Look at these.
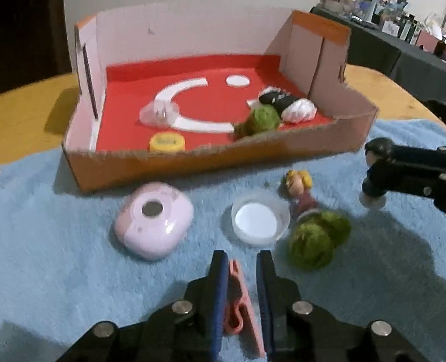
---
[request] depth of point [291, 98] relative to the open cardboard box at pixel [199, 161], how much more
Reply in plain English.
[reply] That's about 7.7 cm.
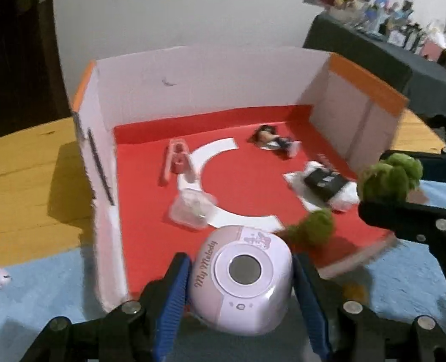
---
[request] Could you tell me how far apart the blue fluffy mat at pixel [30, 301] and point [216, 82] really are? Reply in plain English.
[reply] They're about 27.8 cm apart.
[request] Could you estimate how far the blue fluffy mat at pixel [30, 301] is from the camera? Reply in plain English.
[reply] 14.7 cm from the camera.
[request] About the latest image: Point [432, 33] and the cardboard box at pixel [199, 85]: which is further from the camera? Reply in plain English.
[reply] Point [432, 33], it's more distant.
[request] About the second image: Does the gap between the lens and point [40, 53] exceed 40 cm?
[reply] yep
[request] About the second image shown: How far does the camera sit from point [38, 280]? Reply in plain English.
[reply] Maybe 16.1 cm.
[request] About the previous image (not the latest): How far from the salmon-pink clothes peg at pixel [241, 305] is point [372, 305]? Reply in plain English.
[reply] Somewhere around 9.3 cm.
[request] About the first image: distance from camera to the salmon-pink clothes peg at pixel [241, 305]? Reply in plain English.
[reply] 13.3 cm.
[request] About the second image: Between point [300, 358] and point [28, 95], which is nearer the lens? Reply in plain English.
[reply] Point [300, 358] is closest.
